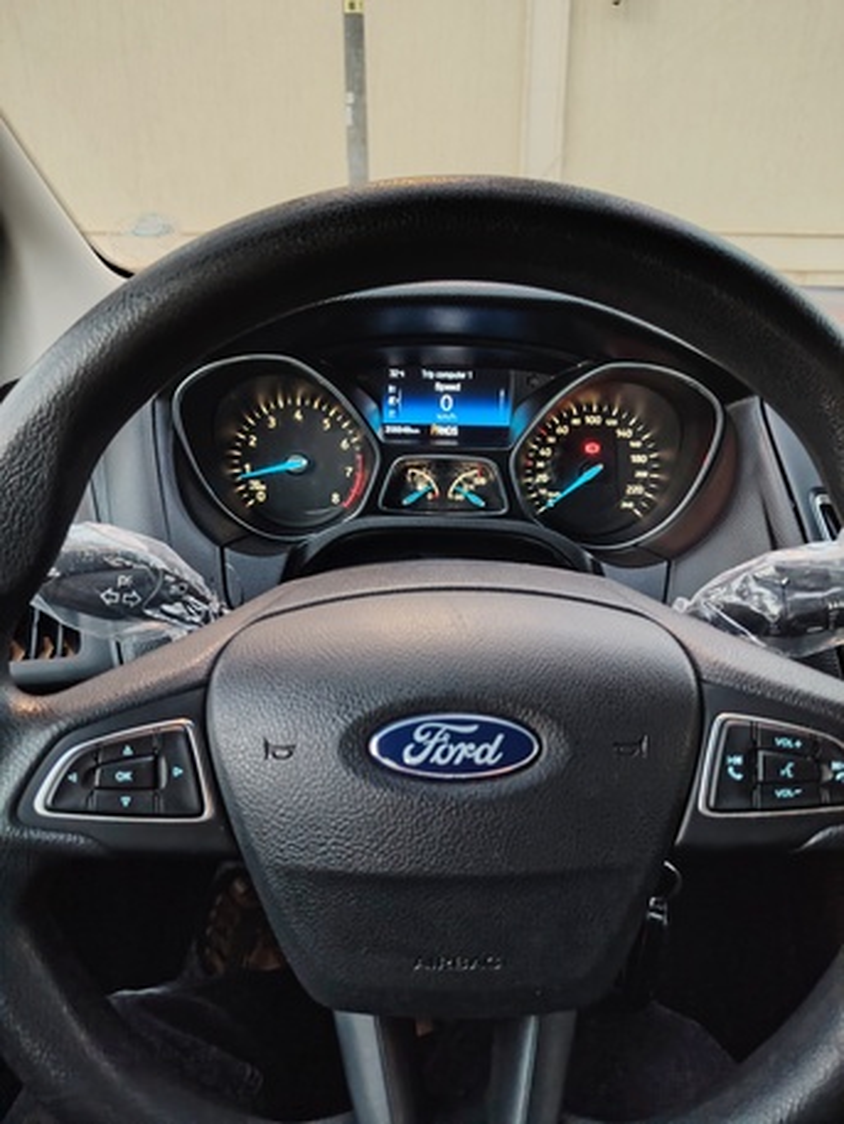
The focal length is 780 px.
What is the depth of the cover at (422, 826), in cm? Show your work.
Edges: (209, 746), (698, 746)
Real size ~ 17.4 cm
Apparent size = 698 - 209 = 489 px
Distance = focal length * real size / apparent size = 780 * 17.4 / 489 = 27.8 cm
